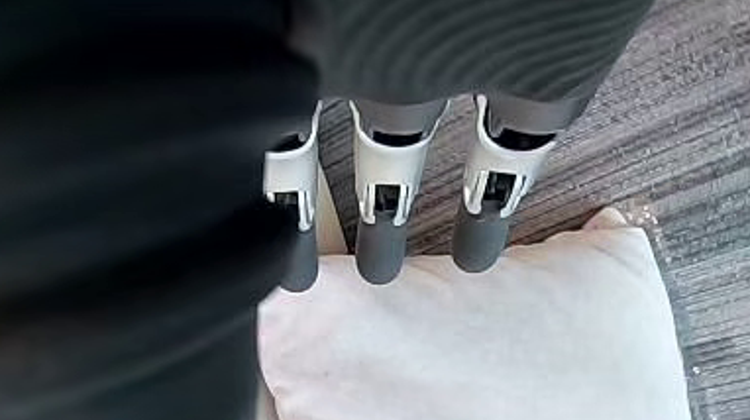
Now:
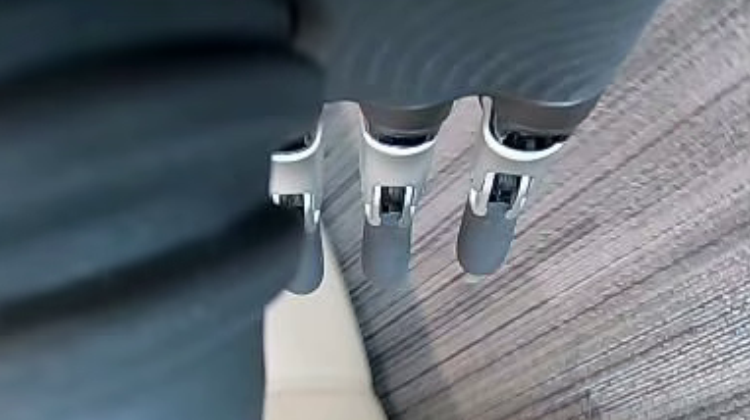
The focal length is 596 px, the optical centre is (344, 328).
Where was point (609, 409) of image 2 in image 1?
hidden
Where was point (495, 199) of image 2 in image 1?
on the gripper
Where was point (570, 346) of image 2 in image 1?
hidden
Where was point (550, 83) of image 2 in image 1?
on the gripper
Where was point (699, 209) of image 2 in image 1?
hidden
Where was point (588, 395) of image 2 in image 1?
hidden
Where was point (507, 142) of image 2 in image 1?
on the gripper
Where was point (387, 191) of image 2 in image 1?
on the gripper
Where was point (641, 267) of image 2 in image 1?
hidden
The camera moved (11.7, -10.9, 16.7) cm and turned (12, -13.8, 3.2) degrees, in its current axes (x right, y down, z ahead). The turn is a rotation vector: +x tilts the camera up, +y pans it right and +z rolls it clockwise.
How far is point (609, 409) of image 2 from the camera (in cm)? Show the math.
Match in image 1: hidden, so can't triangulate
Depth by eye ≈ 39.8 cm
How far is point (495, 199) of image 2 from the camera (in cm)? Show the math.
Match in image 1: it moves with the camera, so can't triangulate
Depth by eye ≈ 15.9 cm
